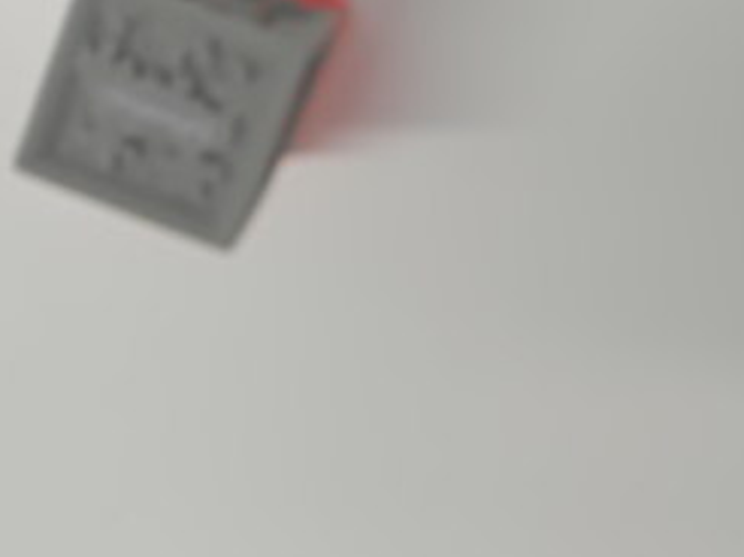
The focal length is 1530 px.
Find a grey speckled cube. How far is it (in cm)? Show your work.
Position in the image: (182, 65)
Endpoints: (60, 44), (288, 133)
Span in pixels = sqrt((288 - 60)**2 + (133 - 44)**2) = 245 px
Actual span ~ 5.6 cm
Depth = focal length * actual span / span in pixels = 1530 * 5.6 / 245 = 35.0 cm
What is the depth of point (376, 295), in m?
0.475
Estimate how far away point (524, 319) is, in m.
0.477
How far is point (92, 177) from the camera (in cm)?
36.0
